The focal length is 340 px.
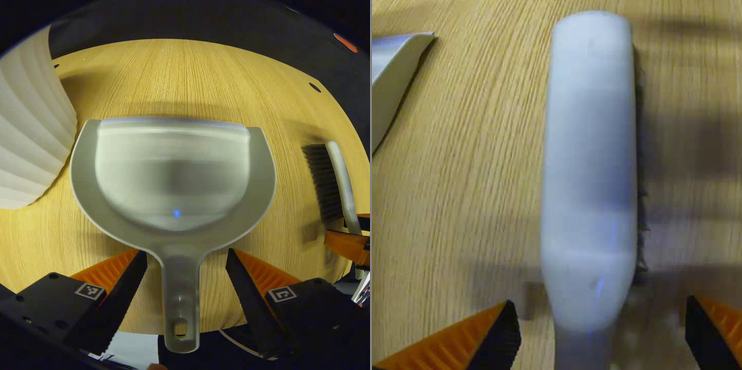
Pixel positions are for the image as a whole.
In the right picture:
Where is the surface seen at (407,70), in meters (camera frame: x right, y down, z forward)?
(-0.092, -0.076, 0.174)

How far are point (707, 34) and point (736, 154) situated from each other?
2.92 inches

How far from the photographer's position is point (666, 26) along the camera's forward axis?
14.7cm

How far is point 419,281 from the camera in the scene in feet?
0.528

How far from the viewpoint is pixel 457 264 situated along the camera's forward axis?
15.7cm

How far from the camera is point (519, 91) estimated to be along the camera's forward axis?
6.34 inches

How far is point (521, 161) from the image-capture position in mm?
157

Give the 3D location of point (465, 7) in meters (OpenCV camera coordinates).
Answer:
(-0.063, -0.128, 0.180)

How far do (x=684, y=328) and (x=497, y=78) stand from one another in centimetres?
16.9

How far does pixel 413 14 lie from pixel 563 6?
11.4 cm

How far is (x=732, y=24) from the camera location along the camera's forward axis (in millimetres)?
139

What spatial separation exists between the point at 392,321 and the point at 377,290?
22 millimetres

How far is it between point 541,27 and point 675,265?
0.509ft

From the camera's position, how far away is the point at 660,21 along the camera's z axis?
5.85 inches

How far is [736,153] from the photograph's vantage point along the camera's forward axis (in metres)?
0.133

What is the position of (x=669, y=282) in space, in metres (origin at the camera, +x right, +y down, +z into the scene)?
(0.049, 0.050, 0.135)

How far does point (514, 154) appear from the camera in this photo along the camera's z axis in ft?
0.518

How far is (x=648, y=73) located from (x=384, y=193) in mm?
162
